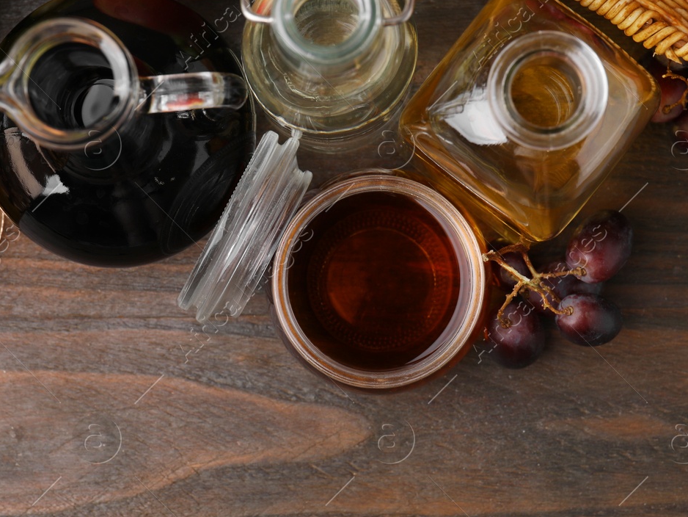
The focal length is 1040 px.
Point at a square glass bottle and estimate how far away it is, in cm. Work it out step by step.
Pixel: (528, 114)
Opposite edges: (469, 210), (587, 22)
Apparent size = sqrt((587 - 469)**2 + (210 - 22)**2) = 222 px
Actual size ~ 8.2 cm
Distance = focal length * actual size / apparent size = 1040 * 8.2 / 222 = 38.4 cm
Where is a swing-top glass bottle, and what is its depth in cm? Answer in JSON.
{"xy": [329, 37], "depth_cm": 35.6}
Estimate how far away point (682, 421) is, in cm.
46.2
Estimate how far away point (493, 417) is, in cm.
46.3
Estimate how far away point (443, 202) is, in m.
0.412
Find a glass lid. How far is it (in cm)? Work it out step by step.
Pixel: (249, 230)
Opposite edges: (199, 322), (298, 134)
Apparent size = sqrt((298 - 199)**2 + (322 - 134)**2) = 212 px
Actual size ~ 8.4 cm
Distance = focal length * actual size / apparent size = 1040 * 8.4 / 212 = 41.2 cm
